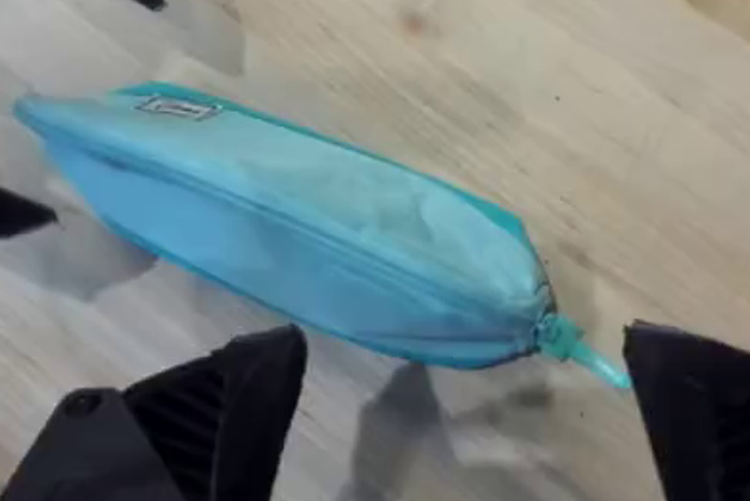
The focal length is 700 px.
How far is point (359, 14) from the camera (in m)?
0.359
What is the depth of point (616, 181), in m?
0.339
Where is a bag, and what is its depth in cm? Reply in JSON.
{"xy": [382, 256], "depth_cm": 27.6}
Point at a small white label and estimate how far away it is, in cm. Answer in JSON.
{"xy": [160, 104], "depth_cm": 31.6}
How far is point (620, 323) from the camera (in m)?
0.332
